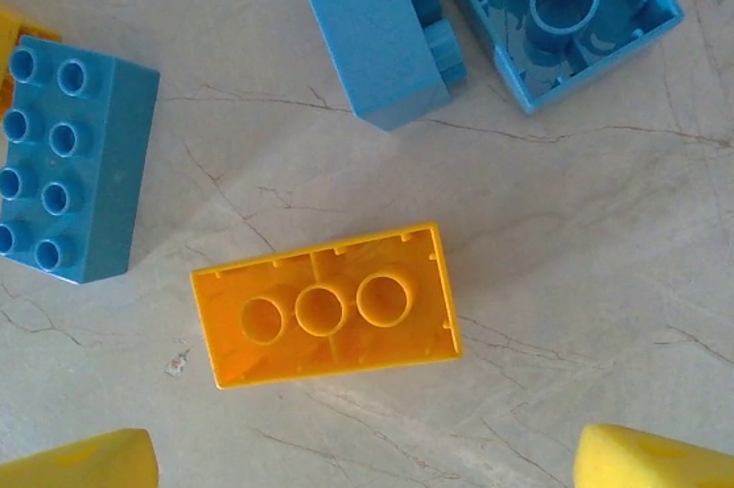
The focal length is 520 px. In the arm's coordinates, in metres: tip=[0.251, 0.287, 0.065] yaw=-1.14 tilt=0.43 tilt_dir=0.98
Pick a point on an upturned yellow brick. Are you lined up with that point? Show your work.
Upturned yellow brick: at (325, 306)
Spot straight below the gripper: (408, 367)
Gap right in the picture ≈ -0.018 m
Gap up in the picture ≈ 0.020 m
Picture right, in the arm's axes = (cos(yaw), sin(yaw)) = (cos(-1.14), sin(-1.14)) = (0.418, -0.909)
Picture up, in the arm's axes = (-sin(yaw), cos(yaw)) = (0.909, 0.418)
Move = gap right · picture right + gap up · picture up = -0.018 · (0.418, -0.909) + 0.020 · (0.909, 0.418) = (0.011, 0.025) m
Goal = tip + move = (0.251, 0.287) + (0.011, 0.025) = (0.262, 0.312) m
Length of the move = √(0.011² + 0.025²) = 0.027 m
Lined up (within 0.02 m)? 0.027 ≥ 0.02, so no
